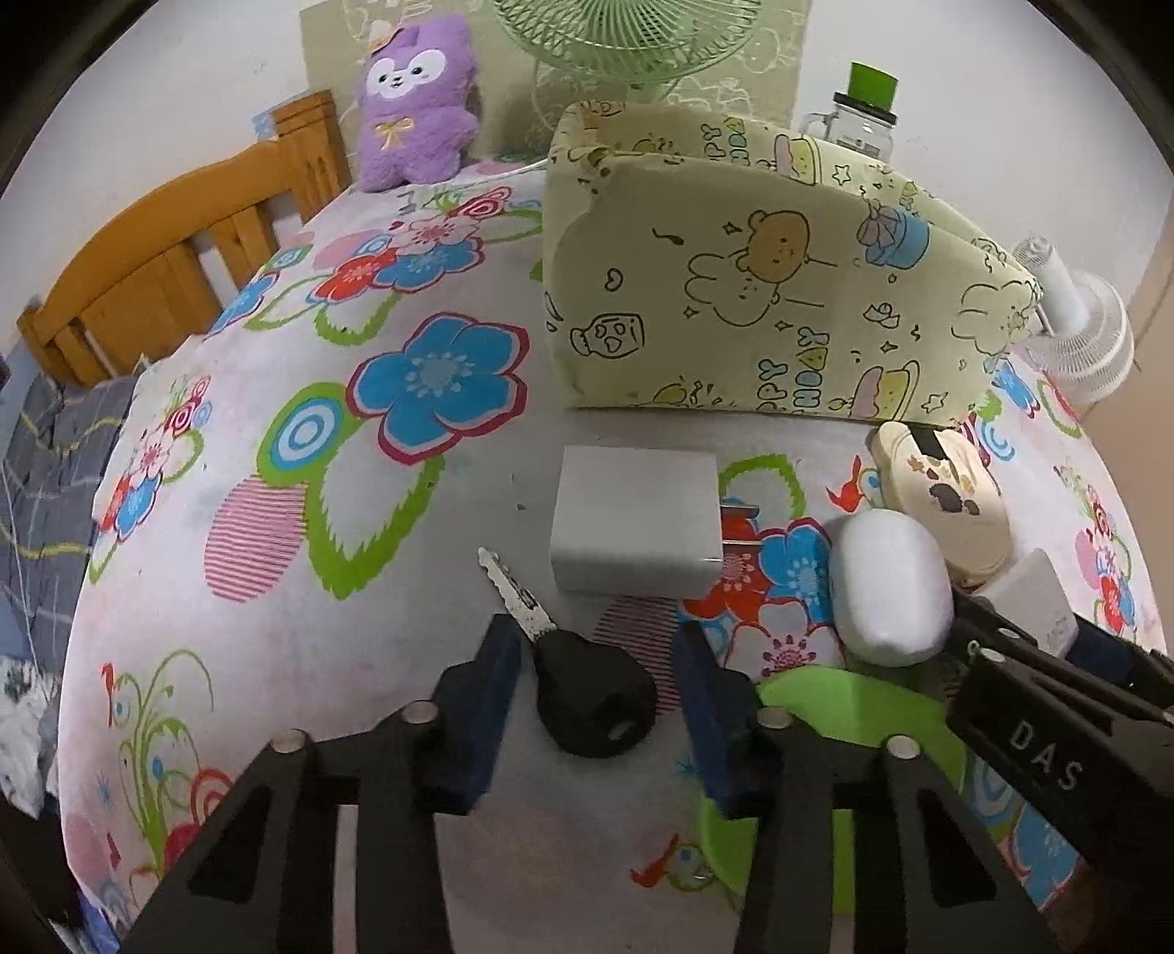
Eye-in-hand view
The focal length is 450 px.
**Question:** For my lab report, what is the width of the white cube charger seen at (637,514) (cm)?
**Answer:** 4

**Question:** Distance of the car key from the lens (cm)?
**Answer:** 11

